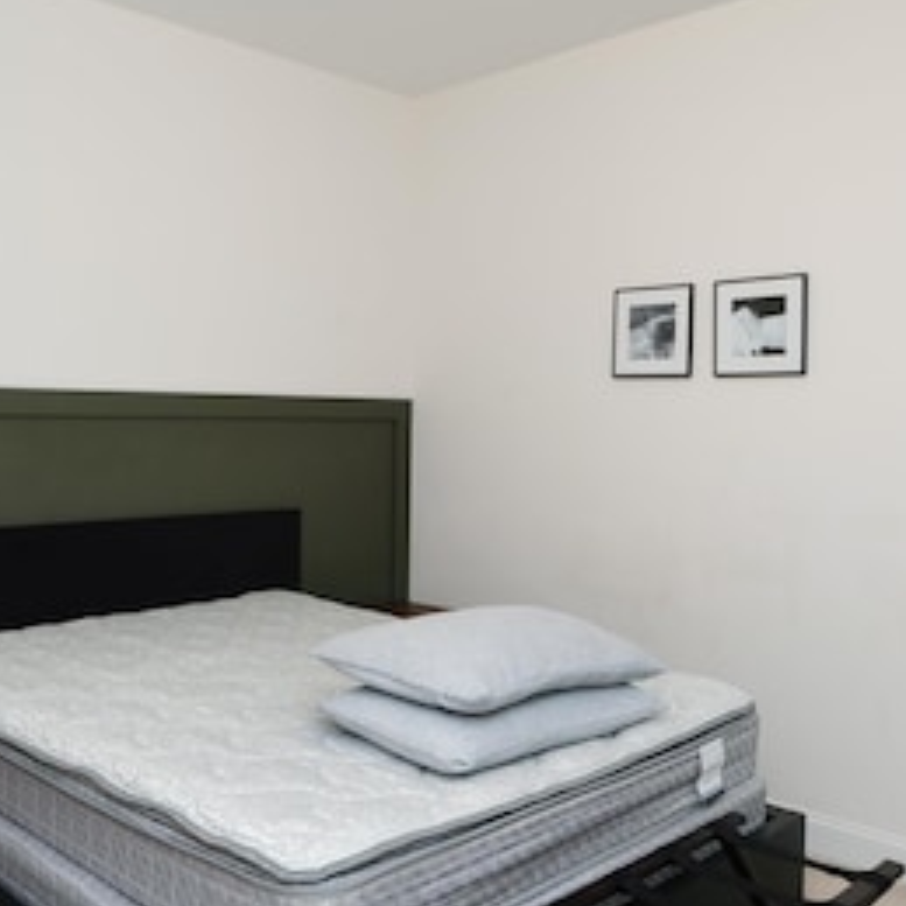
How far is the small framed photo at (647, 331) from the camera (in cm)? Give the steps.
Endpoints: (652, 285), (652, 378)
Actual size ≈ 32.3 cm
Apparent size = 378 − 285 = 93 px
Focal length ≈ 1050 px
Distance = focal length × actual size / apparent size = 1050 × 32.3 / 93 = 364.7 cm
